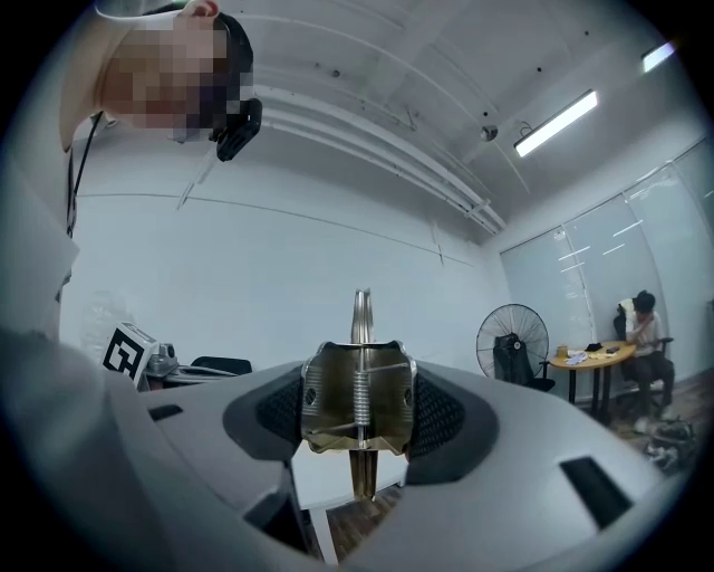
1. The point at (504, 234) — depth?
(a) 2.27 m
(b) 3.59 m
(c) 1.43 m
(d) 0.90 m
a
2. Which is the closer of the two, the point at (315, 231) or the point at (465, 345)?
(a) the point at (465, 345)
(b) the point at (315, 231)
b
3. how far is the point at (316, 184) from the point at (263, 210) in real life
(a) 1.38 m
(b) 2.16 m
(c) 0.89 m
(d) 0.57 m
d
